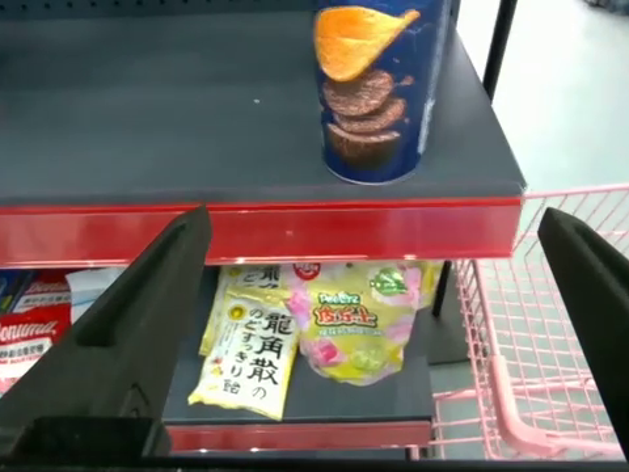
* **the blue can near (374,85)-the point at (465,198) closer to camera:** The blue can near (374,85)
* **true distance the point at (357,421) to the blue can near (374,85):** 48 centimetres
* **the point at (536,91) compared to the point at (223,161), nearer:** The point at (223,161)
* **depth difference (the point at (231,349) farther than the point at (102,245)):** 35 centimetres
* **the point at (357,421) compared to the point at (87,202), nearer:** The point at (87,202)
